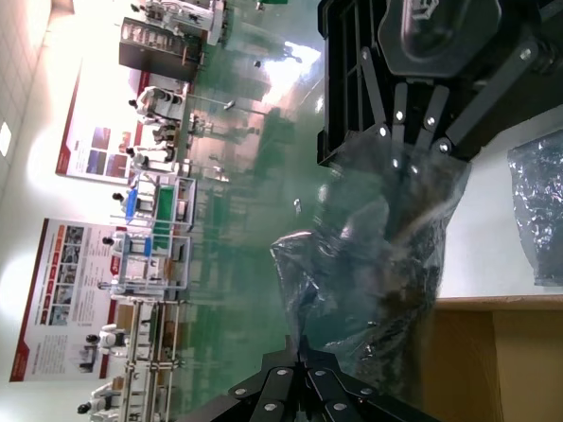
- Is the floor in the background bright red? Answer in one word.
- No
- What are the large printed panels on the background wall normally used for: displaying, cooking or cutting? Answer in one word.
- displaying
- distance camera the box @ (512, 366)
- Approximately 1.3 feet.
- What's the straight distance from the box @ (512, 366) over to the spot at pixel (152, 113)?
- Approximately 22.8 feet.
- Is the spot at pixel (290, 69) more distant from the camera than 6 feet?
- Yes.
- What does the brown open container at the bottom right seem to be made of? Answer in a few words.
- Brown cardboard
